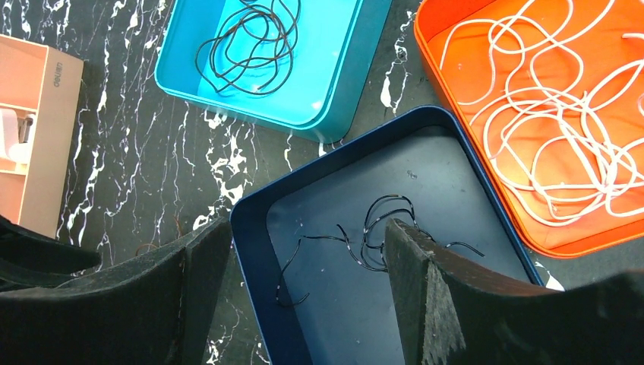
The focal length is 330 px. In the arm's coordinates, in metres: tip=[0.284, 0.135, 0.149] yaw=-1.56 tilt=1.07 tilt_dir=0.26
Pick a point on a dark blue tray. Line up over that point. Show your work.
Dark blue tray: at (440, 175)
Where the gripper would land: (377, 227)
Error right in the image: about 0.051 m
Error up in the image: about 0.039 m
Image right, in the arm's axes = (cos(yaw), sin(yaw)) = (cos(-1.56), sin(-1.56)) = (0.011, -1.000)
Image up, in the arm's axes = (-sin(yaw), cos(yaw)) = (1.000, 0.011)
Move = error right * image right + error up * image up = 0.051 * (0.011, -1.000) + 0.039 * (1.000, 0.011) = (0.040, -0.051) m
New position = tip + move = (0.284, 0.135) + (0.040, -0.051) = (0.324, 0.084) m
Length of the move = sqrt(0.040^2 + (-0.051)^2) = 0.065 m
Lined up already (within 0.02 m)? 0.065 >= 0.02, so no
